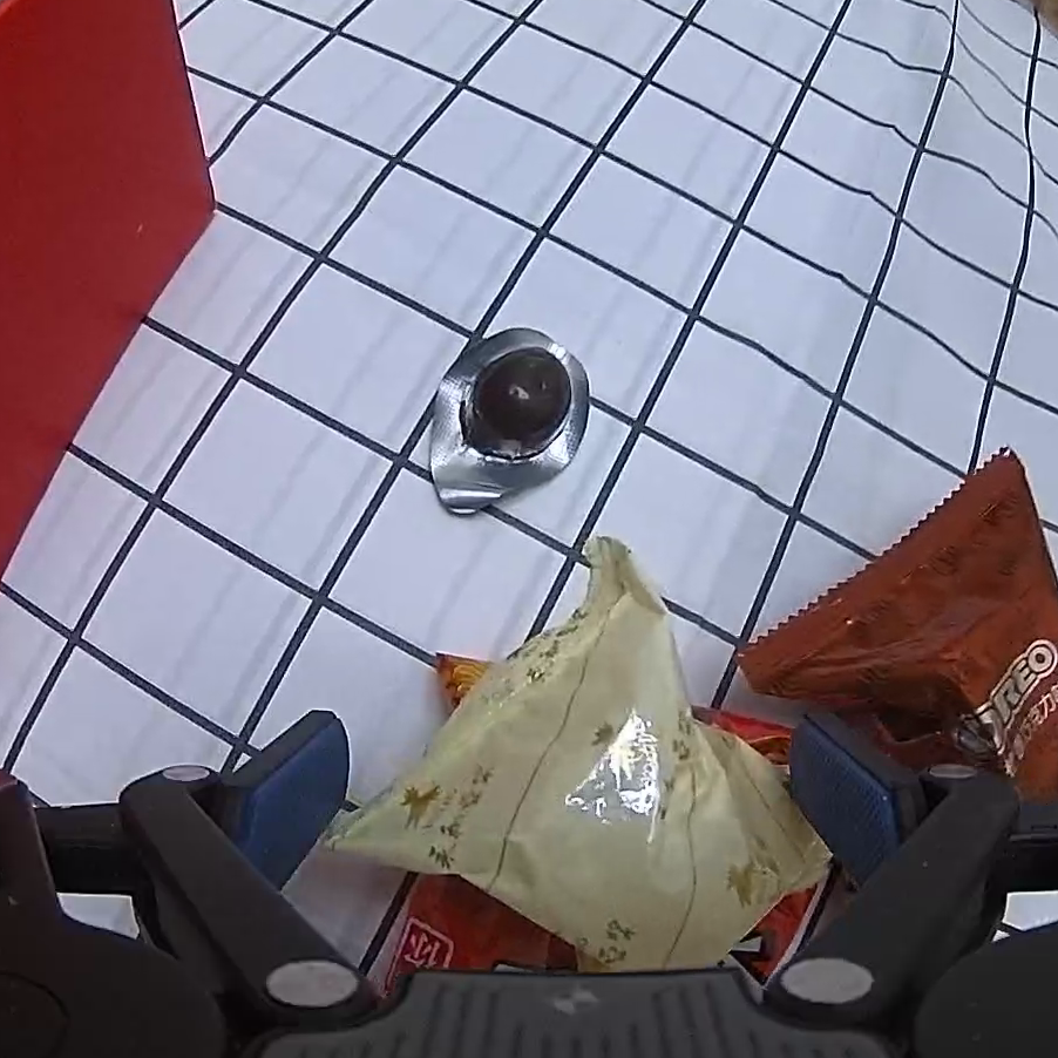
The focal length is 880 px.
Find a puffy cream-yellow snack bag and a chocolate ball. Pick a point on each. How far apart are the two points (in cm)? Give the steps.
Puffy cream-yellow snack bag: at (577, 789), depth: about 12.0 cm
Chocolate ball: at (519, 398), depth: about 20.6 cm
Gap in the image plane: about 6.8 cm
Depth gap = 20.6 - 12.0 = 8.6 cm
Total distance = sqrt(gap in the image plane^2 + depth gap^2) = sqrt(6.8^2 + 8.6^2) = 11.0 cm
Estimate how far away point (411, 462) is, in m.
0.206
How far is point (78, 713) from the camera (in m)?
0.173
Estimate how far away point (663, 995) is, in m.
0.060
